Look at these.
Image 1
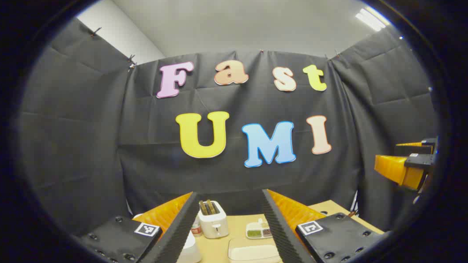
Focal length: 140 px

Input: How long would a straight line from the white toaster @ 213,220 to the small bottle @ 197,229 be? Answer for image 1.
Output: 15.6 centimetres
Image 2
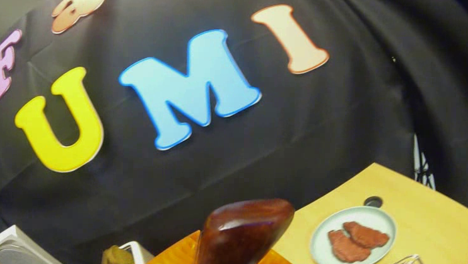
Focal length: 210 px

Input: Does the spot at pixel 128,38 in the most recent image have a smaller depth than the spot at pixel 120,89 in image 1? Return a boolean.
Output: true
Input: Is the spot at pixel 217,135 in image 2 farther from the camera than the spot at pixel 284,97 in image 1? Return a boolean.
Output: false
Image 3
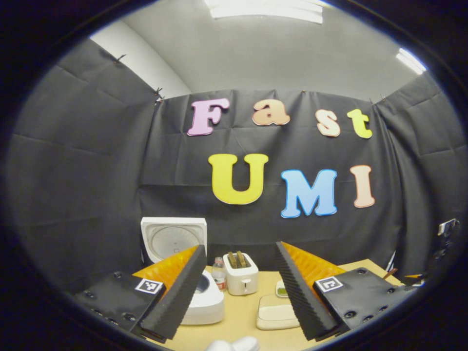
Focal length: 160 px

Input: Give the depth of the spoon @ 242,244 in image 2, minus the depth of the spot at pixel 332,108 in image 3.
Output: -84.4 centimetres
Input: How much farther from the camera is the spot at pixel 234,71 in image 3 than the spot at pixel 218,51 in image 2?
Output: 151.5 centimetres
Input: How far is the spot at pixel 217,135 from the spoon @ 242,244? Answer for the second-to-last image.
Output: 54.8 centimetres
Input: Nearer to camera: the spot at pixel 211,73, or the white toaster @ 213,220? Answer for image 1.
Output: the white toaster @ 213,220
